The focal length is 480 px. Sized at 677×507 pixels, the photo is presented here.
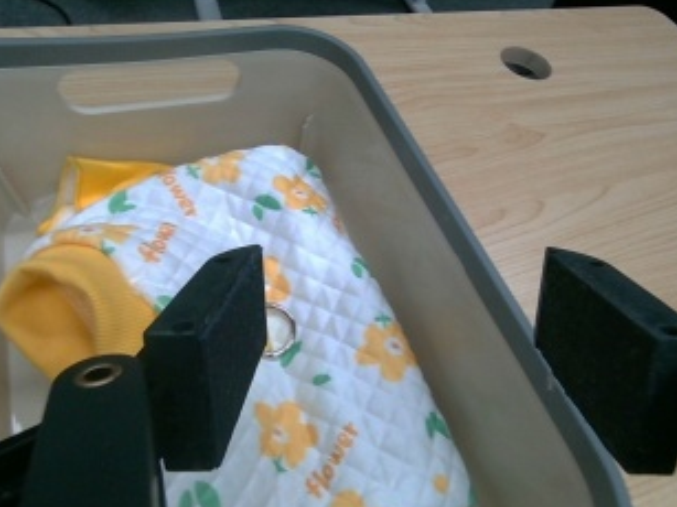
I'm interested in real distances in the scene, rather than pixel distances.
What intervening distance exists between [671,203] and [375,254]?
0.835 ft

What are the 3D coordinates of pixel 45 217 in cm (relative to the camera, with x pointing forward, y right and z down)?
(25.1, -15.1, -1.9)

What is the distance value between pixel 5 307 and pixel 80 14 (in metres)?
1.488

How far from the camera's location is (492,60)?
1.378ft

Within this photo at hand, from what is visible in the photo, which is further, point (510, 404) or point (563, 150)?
point (563, 150)

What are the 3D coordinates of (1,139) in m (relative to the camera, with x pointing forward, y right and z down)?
(0.226, -0.156, -0.052)

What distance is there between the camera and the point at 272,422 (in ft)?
0.626

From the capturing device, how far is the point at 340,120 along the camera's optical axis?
26.1 centimetres

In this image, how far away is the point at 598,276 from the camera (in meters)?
0.084

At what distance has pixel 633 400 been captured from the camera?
71 millimetres

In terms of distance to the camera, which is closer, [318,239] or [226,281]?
[226,281]

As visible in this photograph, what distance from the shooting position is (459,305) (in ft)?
0.638

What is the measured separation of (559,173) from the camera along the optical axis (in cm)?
34.9

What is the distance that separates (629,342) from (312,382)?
5.95 inches

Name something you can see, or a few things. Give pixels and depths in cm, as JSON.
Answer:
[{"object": "grey plastic bin", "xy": [442, 263], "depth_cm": 20.0}, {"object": "white quilted garment", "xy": [331, 353], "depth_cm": 21.1}]

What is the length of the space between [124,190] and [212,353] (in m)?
0.179

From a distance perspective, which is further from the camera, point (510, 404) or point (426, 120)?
point (426, 120)

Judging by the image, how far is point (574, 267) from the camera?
8.8cm
